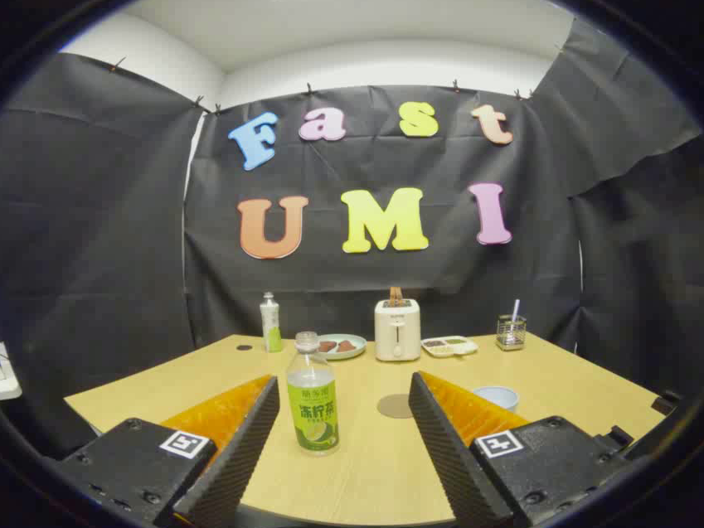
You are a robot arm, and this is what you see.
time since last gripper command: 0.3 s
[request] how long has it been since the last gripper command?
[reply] 0.3 seconds
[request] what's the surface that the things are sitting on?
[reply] they're on a light wood-coloured table.
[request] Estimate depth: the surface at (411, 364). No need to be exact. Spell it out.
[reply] Sixty-four centimetres
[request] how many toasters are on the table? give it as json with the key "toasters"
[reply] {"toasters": 1}
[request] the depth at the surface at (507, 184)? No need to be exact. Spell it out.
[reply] Ninety-six centimetres
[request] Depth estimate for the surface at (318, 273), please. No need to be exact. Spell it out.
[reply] One hundred three centimetres
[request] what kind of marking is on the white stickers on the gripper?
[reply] black and white square code markers
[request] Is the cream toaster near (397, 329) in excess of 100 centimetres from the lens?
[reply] No
